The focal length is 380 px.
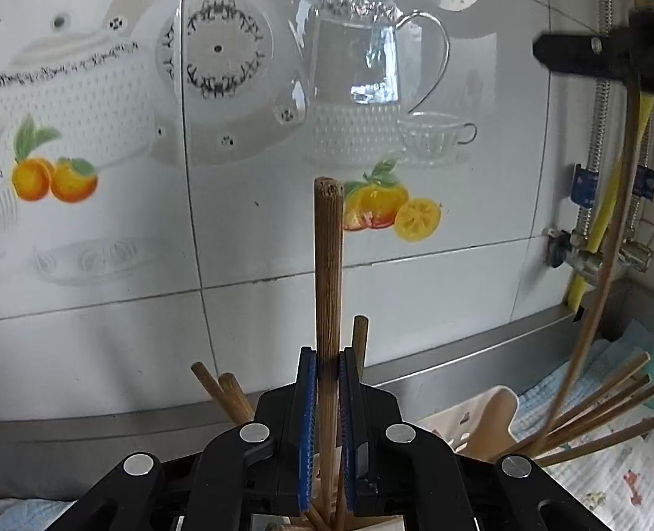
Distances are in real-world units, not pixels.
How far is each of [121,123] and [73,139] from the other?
35 mm

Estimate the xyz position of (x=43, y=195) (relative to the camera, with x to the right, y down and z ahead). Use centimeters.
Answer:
(-18.7, -4.6, 19.4)

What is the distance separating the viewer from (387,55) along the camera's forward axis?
23.9cm

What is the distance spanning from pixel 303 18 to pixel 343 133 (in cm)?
8.7

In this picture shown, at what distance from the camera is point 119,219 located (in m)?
0.222

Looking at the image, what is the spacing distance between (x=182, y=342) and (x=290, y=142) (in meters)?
0.170

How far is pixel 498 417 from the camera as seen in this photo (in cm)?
27.2

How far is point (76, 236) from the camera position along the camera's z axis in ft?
0.700

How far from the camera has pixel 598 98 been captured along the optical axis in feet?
0.913

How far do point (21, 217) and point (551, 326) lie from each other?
1.803ft

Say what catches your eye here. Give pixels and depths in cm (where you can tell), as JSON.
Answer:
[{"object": "thin light chopstick", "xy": [609, 259]}, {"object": "dark chopstick", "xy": [328, 265]}, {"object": "pale wooden spoon", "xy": [493, 415], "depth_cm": 27.6}]

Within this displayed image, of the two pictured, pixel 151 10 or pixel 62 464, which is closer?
pixel 151 10

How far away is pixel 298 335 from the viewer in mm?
309

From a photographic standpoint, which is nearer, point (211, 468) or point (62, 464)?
point (211, 468)

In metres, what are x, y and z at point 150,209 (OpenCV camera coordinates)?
(-0.116, -0.037, 0.227)

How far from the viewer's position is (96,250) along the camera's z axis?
223mm

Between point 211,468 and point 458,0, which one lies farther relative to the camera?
point 458,0

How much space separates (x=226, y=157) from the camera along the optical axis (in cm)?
23.2
